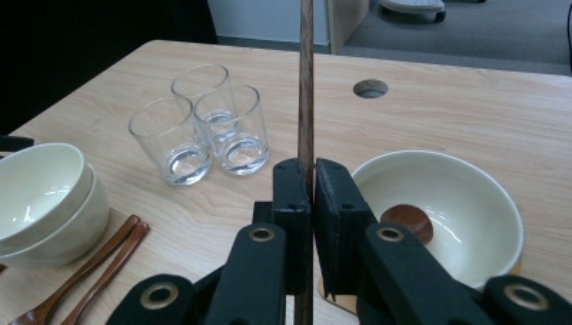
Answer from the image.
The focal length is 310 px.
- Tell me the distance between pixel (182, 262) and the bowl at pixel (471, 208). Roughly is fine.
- 26 cm
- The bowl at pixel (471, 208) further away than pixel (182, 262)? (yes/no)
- No
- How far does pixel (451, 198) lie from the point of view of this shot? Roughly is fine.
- 27 cm
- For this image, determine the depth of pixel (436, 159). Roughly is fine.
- 26 cm
